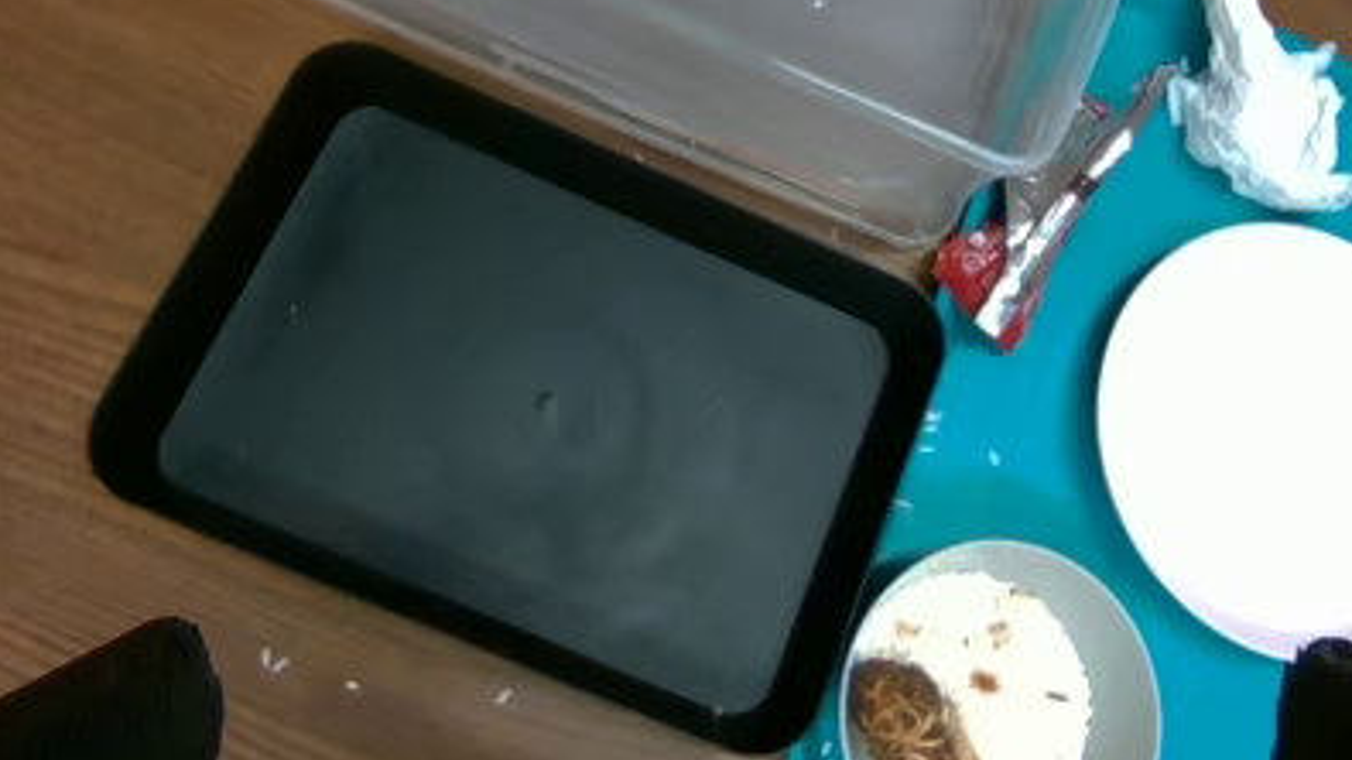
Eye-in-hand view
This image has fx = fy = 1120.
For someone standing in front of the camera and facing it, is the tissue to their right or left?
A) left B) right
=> A
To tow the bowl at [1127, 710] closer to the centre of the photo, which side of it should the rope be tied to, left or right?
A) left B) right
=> A
